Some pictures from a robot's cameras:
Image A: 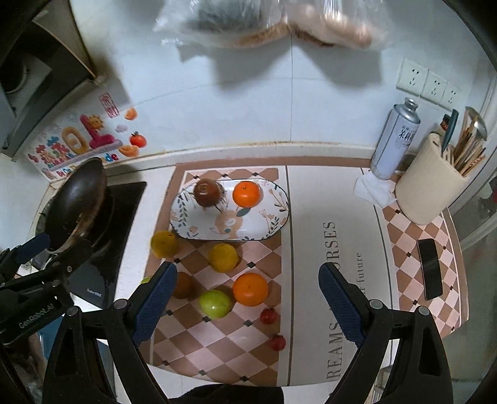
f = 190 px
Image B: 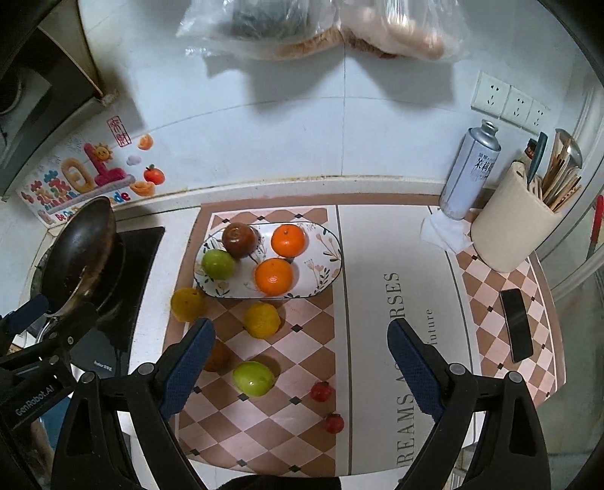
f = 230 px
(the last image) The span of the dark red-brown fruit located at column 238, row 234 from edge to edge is seven centimetres.
